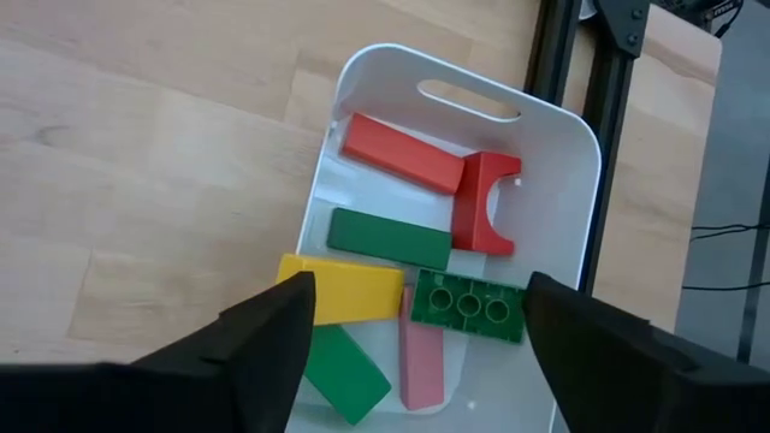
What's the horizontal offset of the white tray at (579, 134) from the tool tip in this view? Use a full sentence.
Compared with the fingertips, the white tray at (579, 134) sits off to the side by 8.9cm right.
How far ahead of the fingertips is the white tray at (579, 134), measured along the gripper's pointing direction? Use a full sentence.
The forward offset of the white tray at (579, 134) from the gripper's fingertips along the gripper's pointing direction is 10.8cm.
